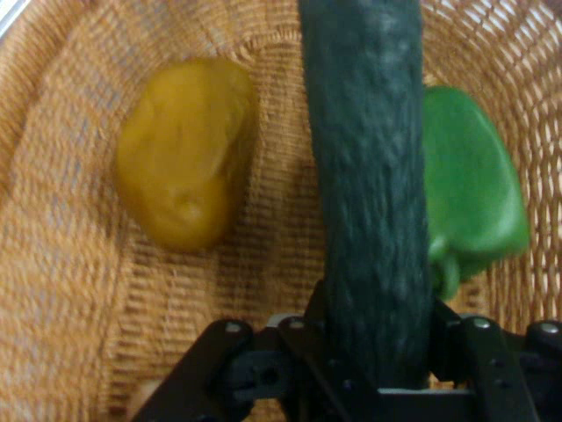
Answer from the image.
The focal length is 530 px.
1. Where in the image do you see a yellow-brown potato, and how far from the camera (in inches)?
(189, 150), 8.3 inches
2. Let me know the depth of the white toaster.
not in this picture
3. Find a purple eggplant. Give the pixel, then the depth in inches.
purple eggplant not visible
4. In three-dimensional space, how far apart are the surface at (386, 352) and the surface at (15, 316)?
6.0 inches
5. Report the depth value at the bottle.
not found
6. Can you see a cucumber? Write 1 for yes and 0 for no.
1
